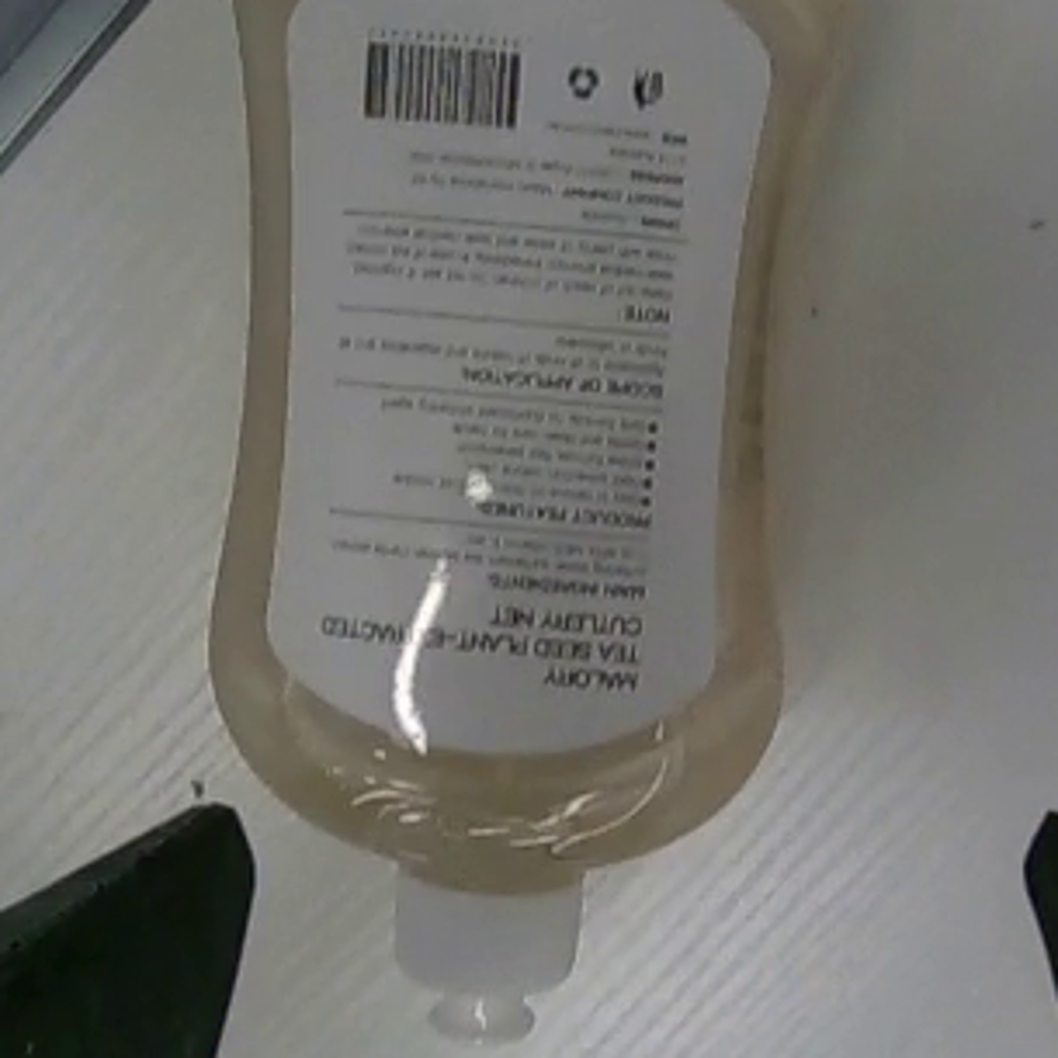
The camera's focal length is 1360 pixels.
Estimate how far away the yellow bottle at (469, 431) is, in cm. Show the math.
Real size: about 7.6 cm
Edges: (243, 425), (759, 440)
Size in the image = sqrt((759 - 243)^2 + (440 - 425)^2) = 516 px
Depth = focal length * real size / size in the image = 1360 * 7.6 / 516 = 20.0 cm
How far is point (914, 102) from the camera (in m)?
0.228
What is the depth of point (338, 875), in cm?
25.6
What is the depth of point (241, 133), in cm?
23.1
